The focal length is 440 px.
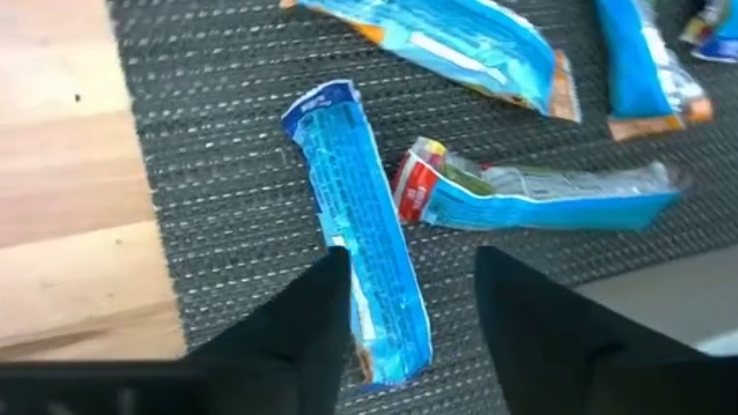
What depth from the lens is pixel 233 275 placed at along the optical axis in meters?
0.184

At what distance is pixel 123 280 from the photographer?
0.176 m

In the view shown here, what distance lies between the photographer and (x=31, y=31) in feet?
0.533

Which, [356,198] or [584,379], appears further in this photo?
[356,198]

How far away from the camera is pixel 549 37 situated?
0.665ft

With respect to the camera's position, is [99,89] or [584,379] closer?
[584,379]

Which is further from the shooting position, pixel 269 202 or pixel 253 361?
pixel 269 202

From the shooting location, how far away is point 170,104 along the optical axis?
17.3cm

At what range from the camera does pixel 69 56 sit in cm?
16.5

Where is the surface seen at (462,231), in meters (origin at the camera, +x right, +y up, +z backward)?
(0.043, -0.011, -0.203)

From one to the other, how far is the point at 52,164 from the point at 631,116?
0.811 ft

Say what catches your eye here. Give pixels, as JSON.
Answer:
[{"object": "blue bar", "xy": [356, 246]}]

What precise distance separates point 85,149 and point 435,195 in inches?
5.34

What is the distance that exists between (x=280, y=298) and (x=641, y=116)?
197 millimetres

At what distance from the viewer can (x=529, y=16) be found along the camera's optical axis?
20.0cm

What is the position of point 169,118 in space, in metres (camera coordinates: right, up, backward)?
(-0.078, 0.035, -0.173)

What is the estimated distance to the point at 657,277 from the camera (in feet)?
0.743
